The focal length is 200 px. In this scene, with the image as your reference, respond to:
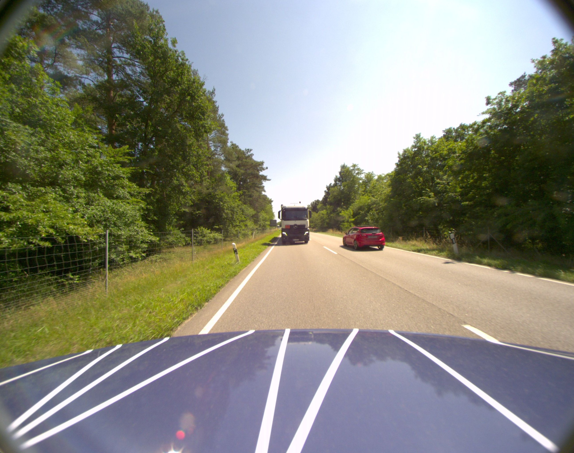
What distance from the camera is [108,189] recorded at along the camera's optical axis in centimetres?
923

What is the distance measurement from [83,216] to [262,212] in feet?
174

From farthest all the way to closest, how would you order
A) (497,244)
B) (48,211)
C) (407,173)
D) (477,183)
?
(407,173), (477,183), (497,244), (48,211)

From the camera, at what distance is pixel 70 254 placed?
973cm

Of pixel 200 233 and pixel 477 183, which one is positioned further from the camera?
pixel 200 233

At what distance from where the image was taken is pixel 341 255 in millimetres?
11098

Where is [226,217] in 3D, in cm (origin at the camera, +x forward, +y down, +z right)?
(2545, -148, -778)

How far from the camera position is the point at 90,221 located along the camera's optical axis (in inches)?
287

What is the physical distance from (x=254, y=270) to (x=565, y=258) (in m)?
12.4

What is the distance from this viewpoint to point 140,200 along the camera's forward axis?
1226cm

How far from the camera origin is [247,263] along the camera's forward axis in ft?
29.5

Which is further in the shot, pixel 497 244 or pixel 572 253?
pixel 497 244

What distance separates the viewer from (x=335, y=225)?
52.1 m

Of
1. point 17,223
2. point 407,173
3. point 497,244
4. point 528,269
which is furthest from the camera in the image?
point 407,173

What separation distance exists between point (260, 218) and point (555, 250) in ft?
160

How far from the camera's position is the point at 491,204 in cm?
1244

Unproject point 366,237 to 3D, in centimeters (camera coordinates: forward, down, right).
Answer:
(1070, 48, 417)

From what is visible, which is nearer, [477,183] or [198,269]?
[198,269]

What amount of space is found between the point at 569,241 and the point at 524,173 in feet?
11.4

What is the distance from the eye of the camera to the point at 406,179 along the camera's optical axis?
70.7 feet

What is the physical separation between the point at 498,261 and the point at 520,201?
6612 millimetres

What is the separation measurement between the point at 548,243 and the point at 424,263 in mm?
5604

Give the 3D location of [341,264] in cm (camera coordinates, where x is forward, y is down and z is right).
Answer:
(843, 151, 222)
